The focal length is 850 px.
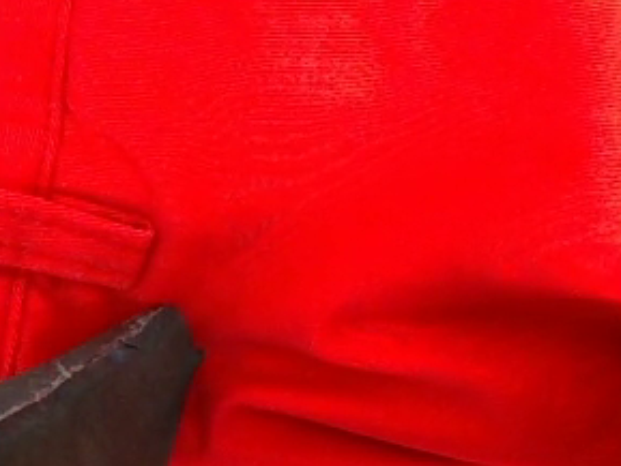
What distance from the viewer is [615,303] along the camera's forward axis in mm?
139

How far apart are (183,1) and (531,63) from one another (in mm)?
55

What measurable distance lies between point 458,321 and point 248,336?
0.036 m

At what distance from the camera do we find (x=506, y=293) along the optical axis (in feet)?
0.458

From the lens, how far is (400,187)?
0.137m

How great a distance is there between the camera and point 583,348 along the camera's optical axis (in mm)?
144

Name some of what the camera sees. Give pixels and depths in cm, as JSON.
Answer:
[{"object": "red trousers", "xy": [581, 102], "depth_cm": 13.2}]

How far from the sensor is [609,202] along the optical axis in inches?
5.26

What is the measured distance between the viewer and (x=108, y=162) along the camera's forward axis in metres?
0.137

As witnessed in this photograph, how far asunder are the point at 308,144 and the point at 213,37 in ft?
0.071

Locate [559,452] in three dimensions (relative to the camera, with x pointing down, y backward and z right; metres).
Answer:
(0.039, -0.147, 0.045)

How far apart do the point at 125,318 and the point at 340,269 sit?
0.036 metres

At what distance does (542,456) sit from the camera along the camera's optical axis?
0.147 meters

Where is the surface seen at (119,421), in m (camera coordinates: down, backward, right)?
(0.027, -0.127, -0.027)

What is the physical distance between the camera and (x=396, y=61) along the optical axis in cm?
13.2
